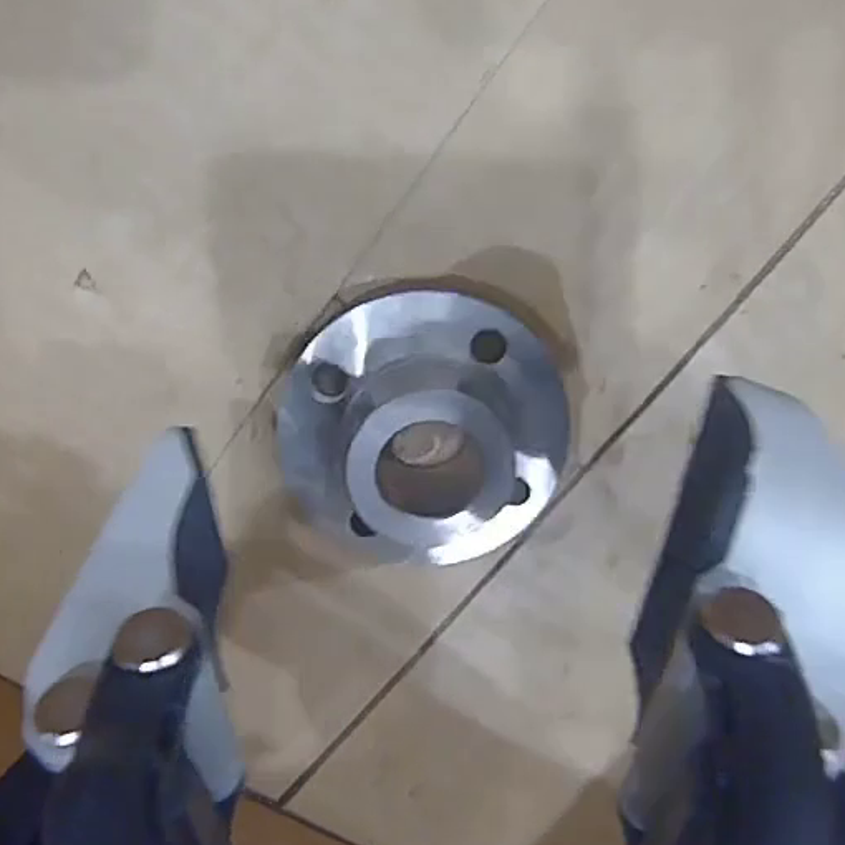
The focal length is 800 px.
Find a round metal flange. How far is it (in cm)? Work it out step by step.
Pixel: (421, 413)
Endpoints: (277, 425), (570, 425)
Apparent size = 570 − 277 = 293 px
True size ≈ 5.5 cm
Depth = focal length × true size ÷ apparent size = 800 × 5.5 ÷ 293 = 15.0 cm
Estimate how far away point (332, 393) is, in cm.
14.6
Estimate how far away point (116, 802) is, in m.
0.069
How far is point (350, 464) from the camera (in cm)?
14.6
